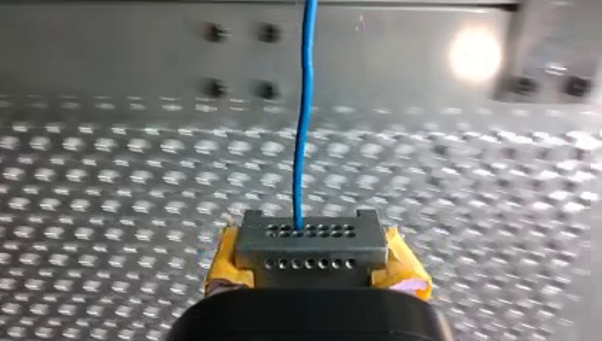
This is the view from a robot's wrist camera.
At what distance from the camera does pixel <239, 205> appear?
269 mm

What is the direct line distance between pixel <212, 85> and pixel <239, 205>?
75 mm

Estimate the distance from the camera to pixel <212, 85>.
243 mm

For this image, determine the depth of pixel <234, 263>.
118 mm

Please tell me the depth of pixel <205, 56> as seen from the camera.
238 mm

Give me the range from the camera to pixel <553, 155>.
251 mm

At what distance from the camera does pixel <323, 66> appear?
238 mm

